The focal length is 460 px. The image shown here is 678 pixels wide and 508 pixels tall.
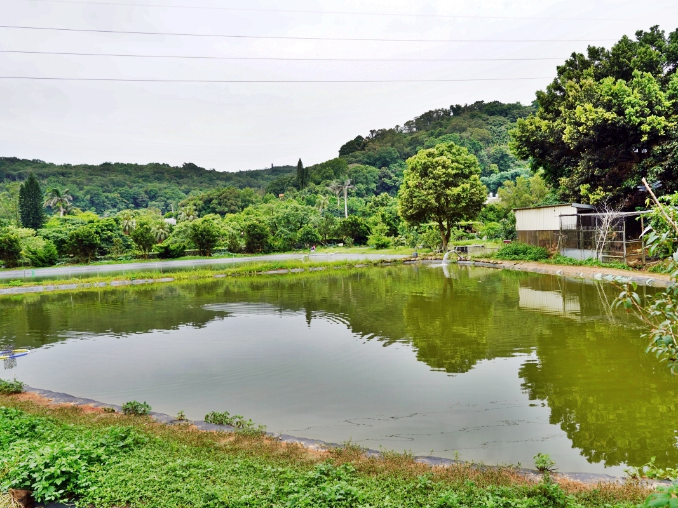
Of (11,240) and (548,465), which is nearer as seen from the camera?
(548,465)

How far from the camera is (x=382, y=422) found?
19.9ft

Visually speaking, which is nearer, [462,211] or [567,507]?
[567,507]

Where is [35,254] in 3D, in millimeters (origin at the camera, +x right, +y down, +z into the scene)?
(-24517, 26, 37527)

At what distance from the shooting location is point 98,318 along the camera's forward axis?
48.6ft

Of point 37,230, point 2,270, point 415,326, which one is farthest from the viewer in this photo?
point 37,230

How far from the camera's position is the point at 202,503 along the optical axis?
3.72m

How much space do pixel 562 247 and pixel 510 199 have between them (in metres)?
22.7

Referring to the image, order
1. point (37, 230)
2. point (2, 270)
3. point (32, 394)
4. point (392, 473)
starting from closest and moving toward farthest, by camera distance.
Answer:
point (392, 473)
point (32, 394)
point (2, 270)
point (37, 230)

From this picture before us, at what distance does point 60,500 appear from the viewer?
3965 mm

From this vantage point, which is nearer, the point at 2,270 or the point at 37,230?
the point at 2,270

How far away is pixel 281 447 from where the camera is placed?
5.11m

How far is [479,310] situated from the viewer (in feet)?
41.9

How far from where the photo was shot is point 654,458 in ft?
14.6

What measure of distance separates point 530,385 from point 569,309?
19.9 feet

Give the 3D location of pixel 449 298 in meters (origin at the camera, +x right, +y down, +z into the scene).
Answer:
(3.63, 1.45, 15.04)

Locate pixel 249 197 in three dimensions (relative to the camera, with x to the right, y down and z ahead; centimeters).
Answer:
(-1435, -912, 7399)

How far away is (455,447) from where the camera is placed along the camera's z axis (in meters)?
5.27

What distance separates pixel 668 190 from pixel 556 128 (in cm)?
585

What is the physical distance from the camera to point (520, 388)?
22.7 feet

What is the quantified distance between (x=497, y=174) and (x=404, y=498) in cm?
6473

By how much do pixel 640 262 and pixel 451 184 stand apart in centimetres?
1391

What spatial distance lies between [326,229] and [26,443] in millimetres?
44989
